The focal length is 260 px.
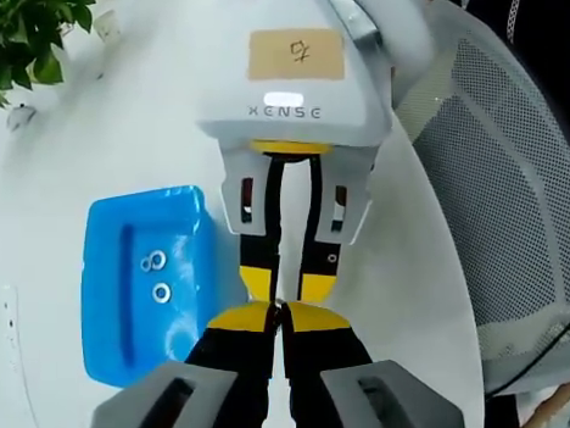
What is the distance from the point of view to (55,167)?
28.4 centimetres

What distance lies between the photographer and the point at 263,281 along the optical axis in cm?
16.1

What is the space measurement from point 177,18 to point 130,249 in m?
0.544

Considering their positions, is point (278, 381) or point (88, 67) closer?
point (278, 381)

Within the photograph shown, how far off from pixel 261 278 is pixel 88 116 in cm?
41.1

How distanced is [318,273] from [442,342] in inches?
6.33

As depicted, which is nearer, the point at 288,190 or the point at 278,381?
the point at 278,381

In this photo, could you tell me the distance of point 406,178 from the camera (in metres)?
0.257

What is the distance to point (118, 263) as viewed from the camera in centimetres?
22.0

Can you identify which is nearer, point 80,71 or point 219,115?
point 219,115

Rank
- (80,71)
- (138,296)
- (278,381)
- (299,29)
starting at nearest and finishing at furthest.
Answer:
(299,29)
(278,381)
(138,296)
(80,71)

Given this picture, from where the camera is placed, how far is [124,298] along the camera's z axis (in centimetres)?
21.1

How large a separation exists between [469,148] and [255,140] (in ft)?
1.001

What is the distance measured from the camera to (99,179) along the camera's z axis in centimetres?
27.0

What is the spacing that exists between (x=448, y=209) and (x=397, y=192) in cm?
11.9

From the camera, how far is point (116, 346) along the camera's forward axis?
18.2cm

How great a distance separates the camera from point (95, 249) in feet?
0.626

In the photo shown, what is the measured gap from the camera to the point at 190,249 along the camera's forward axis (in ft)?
0.764

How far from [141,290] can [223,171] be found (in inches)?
5.98

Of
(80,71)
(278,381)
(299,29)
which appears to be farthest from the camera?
(80,71)

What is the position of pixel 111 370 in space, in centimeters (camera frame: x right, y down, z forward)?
(-15.0, 14.5, 15.8)

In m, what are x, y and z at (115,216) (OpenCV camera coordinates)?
(-0.169, 0.007, 0.217)

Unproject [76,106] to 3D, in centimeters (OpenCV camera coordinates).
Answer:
(-39.8, -19.1, 33.7)
